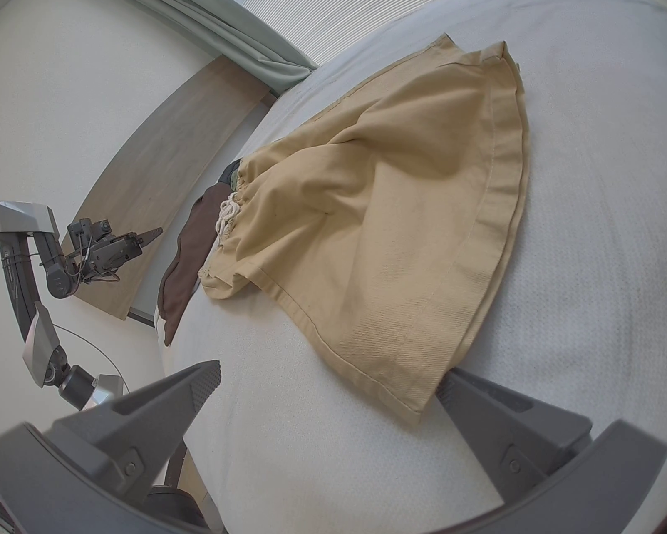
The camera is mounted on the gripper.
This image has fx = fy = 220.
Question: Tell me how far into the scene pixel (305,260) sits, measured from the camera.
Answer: 19.6 centimetres

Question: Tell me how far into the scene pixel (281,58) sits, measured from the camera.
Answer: 82.8 centimetres

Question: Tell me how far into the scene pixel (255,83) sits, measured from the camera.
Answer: 97.3 centimetres

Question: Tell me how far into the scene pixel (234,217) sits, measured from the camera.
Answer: 36.0 centimetres

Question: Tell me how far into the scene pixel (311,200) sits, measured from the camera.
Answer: 19.5 centimetres

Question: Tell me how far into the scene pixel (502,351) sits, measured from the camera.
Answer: 7.5 centimetres

